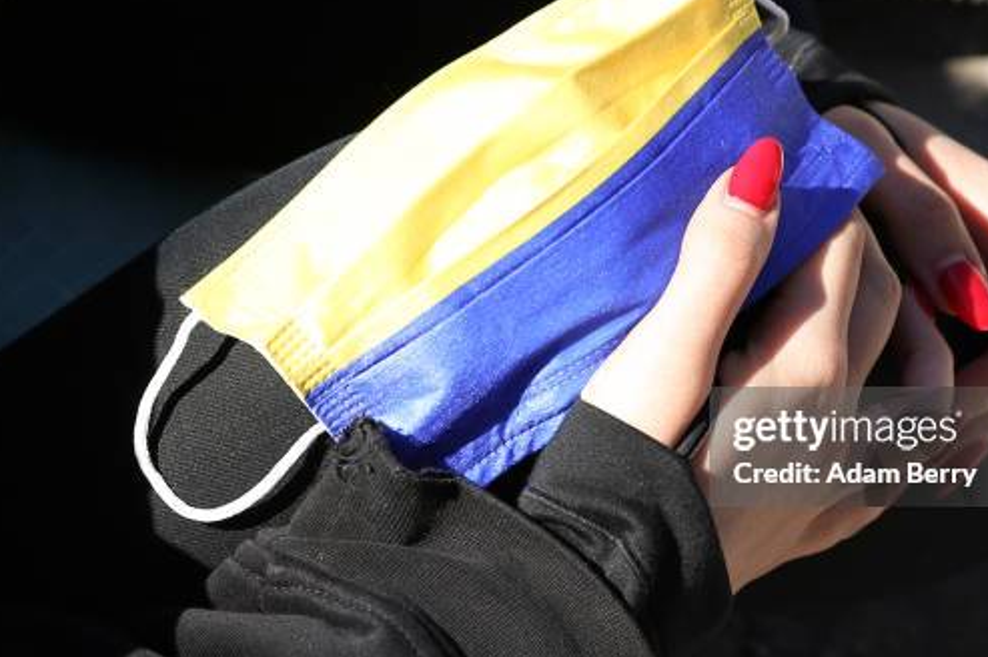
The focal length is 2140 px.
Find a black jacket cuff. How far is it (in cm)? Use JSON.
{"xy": [634, 525], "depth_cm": 54.9}
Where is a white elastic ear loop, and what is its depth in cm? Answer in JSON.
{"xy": [159, 477], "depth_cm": 57.7}
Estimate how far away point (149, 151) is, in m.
0.68
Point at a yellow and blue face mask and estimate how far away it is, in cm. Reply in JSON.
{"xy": [520, 215], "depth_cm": 56.2}
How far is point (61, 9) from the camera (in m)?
0.65
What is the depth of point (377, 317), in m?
0.56
